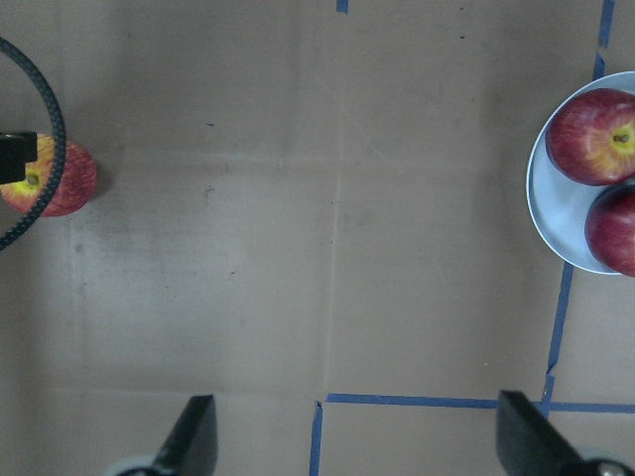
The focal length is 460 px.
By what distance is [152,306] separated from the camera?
0.451 m

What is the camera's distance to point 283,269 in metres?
0.447

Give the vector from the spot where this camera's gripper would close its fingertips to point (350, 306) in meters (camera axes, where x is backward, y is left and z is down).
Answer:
(-0.295, -0.019, 0.009)

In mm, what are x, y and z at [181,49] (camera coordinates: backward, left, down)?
(-407, 122, -169)

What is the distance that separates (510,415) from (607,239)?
335 millimetres

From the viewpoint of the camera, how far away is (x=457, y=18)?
0.406m

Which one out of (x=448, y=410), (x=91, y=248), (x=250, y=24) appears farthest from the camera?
(x=448, y=410)

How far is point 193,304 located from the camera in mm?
452

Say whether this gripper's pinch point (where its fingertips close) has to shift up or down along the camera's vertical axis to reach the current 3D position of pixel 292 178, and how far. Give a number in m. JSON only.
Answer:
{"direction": "up", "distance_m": 0.115}

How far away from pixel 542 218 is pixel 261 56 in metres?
0.297

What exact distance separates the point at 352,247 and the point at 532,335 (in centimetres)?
20.4

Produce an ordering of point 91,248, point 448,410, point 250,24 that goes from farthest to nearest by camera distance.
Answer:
point 448,410, point 91,248, point 250,24

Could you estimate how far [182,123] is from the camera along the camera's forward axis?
16.49 inches

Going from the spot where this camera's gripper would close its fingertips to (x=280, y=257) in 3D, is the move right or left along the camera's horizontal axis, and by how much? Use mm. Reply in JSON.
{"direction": "left", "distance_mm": 49}

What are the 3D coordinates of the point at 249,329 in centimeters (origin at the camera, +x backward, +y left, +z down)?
(-45.8, 6.9, 9.0)

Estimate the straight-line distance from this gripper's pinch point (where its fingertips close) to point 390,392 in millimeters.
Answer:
334

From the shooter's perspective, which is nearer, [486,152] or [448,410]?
[486,152]

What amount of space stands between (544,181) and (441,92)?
127 mm

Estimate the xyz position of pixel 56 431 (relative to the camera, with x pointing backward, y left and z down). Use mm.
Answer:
(-473, 271, 199)

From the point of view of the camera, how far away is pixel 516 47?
1.347ft

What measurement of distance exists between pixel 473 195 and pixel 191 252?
27.4cm

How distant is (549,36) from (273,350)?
15.34 inches

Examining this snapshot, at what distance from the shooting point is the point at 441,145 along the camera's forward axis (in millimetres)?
426

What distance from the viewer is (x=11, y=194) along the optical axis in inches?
14.48

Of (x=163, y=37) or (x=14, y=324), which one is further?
(x=14, y=324)

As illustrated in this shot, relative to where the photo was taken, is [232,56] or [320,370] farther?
[320,370]

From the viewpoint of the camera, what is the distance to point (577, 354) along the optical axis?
0.469 metres
